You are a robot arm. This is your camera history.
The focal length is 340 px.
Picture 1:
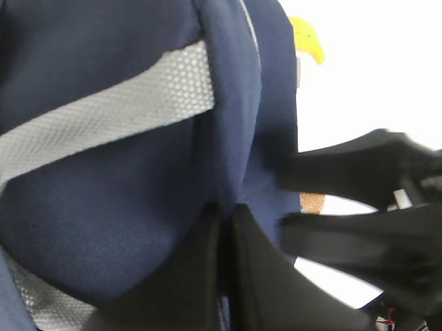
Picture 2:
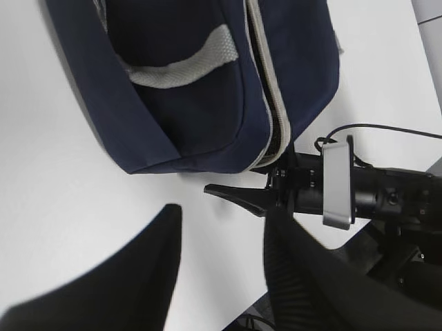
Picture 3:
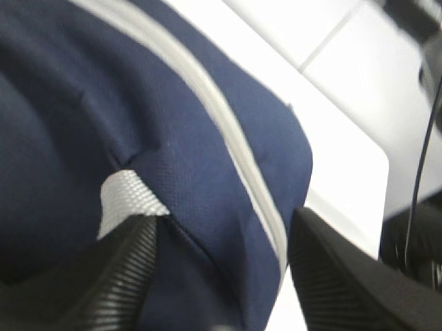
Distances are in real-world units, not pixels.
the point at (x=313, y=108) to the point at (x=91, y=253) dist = 25 in
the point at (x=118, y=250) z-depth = 3 in
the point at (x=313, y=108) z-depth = 27 in
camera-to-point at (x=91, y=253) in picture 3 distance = 3 in
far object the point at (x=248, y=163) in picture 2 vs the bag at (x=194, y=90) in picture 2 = The point at (x=248, y=163) in picture 2
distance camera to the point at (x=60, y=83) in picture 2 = 14 in
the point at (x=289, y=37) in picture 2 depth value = 9 in
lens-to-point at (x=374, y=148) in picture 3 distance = 28 in
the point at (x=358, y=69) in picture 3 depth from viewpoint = 27 in
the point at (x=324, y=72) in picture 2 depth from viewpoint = 9 in
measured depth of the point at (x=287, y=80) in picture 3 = 27 in
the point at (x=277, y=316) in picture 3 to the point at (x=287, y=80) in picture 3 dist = 18 in
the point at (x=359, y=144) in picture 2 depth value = 22 in
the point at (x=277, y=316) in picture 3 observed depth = 15 in
